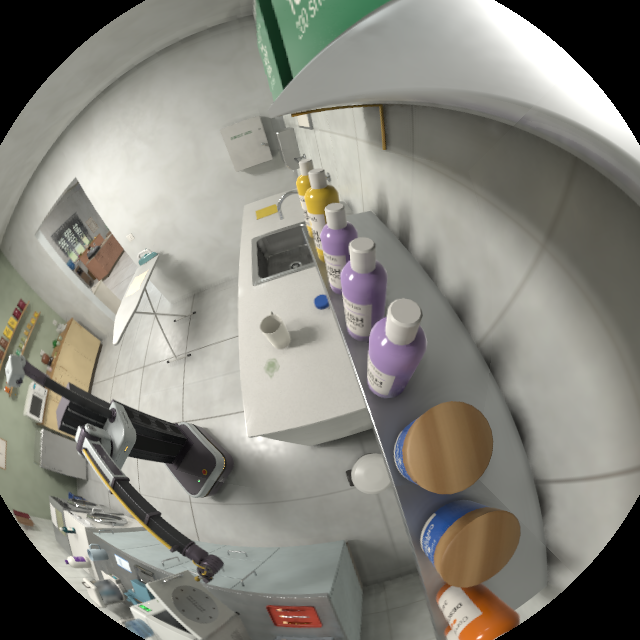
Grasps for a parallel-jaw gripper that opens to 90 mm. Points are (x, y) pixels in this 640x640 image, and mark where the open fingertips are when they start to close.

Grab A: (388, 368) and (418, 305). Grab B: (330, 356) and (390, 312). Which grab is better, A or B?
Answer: A

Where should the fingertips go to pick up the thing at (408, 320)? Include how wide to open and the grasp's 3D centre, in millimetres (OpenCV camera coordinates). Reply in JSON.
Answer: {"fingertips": [[367, 324], [431, 348]], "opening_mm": 60, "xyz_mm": [68, 14, 180]}

